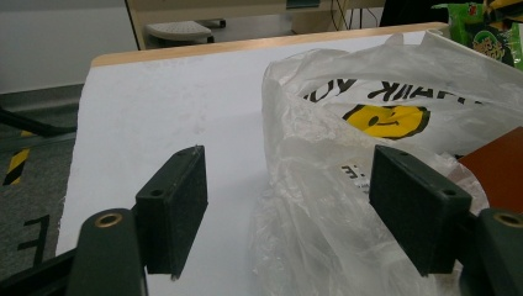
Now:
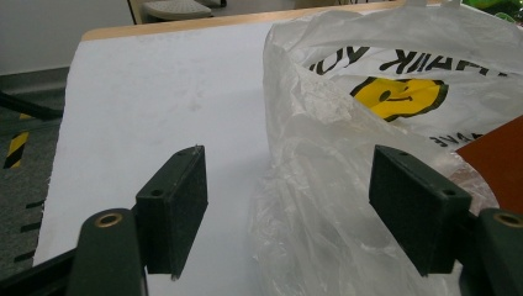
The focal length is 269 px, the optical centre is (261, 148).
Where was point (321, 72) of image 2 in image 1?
[314, 100]
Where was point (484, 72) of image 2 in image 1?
[461, 100]
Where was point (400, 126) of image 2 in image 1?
hidden
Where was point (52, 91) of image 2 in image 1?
[54, 109]
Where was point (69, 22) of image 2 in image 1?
[74, 43]
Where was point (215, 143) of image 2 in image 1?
[218, 164]
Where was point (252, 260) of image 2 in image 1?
[252, 274]
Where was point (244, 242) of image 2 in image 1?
[245, 257]
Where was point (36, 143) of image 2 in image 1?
[36, 160]
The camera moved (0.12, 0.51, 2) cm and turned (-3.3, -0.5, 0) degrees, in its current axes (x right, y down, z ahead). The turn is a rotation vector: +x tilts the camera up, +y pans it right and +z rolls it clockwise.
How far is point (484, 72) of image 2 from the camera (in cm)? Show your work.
Same point in image 1: (461, 100)
Lens distortion: small
Without the rotation = (461, 100) rotated by (3.3, 0.5, 0) degrees = (467, 83)
Parallax in x = 467 − 484 = -17 px
Pixels from centre = 467 − 261 = 206 px
Depth = (focal length × move right − pixels from centre × move ahead) ÷ parallax = (269 × 0.12 − 206 × 2) ÷ (-17) = (32.28 − 412) ÷ (-17) = -379.72 ÷ (-17) = 22.3 cm
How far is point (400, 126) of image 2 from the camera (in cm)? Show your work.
Same point in image 1: hidden, so can't triangulate
Estimated depth ≈ 25.5 cm
